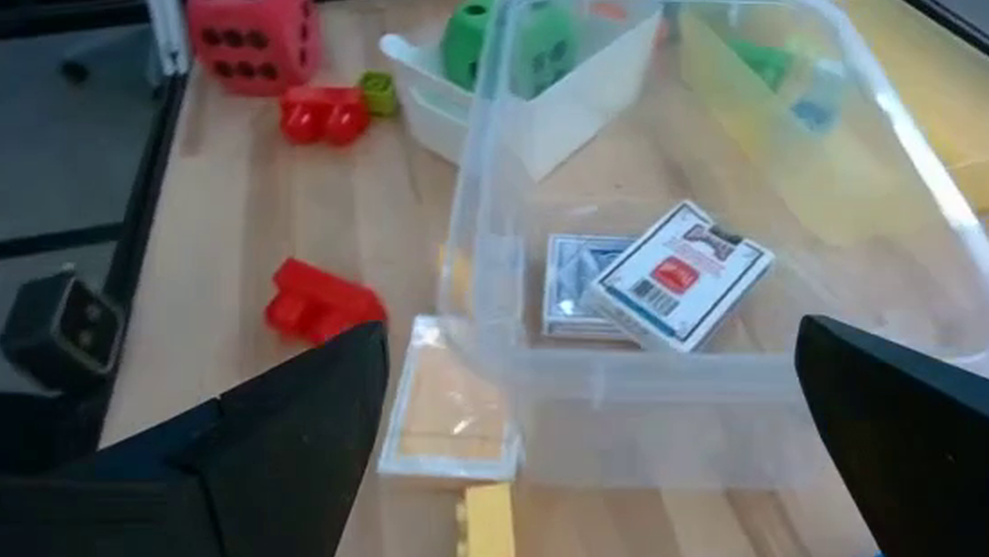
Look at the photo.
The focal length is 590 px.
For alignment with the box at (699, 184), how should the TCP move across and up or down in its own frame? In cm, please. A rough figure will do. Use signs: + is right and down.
10, 5
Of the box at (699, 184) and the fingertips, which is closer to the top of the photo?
the box at (699, 184)
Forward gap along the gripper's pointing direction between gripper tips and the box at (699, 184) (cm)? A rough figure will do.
33
